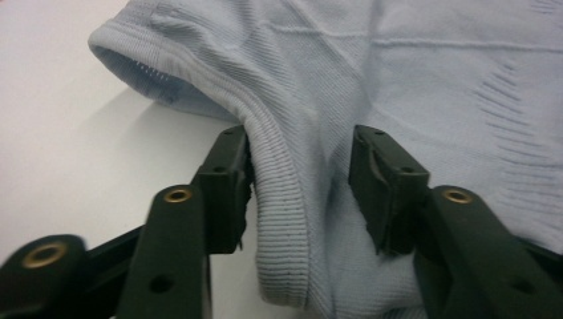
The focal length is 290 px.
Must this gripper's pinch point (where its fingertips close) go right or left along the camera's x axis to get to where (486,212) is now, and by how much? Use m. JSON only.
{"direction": "right", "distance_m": 0.038}

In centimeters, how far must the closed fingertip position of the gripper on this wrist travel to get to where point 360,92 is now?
5.2

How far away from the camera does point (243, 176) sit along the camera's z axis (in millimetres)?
86

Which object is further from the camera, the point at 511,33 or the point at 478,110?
the point at 511,33

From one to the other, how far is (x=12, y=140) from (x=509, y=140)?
0.27m

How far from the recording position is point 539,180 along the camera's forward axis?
130 millimetres

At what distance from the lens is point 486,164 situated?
0.443ft

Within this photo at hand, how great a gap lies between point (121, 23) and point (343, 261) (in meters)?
0.13

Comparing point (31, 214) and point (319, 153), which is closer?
point (319, 153)

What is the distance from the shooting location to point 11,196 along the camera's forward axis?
144 millimetres

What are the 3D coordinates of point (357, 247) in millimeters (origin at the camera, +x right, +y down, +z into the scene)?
(27, 31, 102)

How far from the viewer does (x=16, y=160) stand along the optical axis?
6.14 inches

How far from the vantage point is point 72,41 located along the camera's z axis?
0.699 feet

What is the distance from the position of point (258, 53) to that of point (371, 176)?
0.211 feet

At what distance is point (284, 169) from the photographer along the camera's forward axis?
0.300 ft

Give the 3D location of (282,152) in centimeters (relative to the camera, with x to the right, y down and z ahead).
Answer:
(0.0, -0.2, 9.4)

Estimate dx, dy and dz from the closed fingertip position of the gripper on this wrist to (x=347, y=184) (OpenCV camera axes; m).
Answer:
(0.016, 0.008, 0.003)

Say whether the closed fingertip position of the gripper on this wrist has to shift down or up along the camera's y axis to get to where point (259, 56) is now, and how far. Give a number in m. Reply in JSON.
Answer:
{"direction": "up", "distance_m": 0.042}

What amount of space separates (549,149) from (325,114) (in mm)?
115

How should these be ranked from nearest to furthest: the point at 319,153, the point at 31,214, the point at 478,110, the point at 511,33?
the point at 319,153 → the point at 31,214 → the point at 478,110 → the point at 511,33

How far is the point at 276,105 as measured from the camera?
101mm

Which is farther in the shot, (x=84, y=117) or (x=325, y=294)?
(x=84, y=117)

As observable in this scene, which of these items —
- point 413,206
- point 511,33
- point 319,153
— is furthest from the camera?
point 511,33

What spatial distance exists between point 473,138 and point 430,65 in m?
0.05

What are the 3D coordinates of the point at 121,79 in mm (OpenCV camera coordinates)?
(-87, -44, 156)

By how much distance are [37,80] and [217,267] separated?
0.18m

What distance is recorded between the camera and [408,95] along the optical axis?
0.532 ft
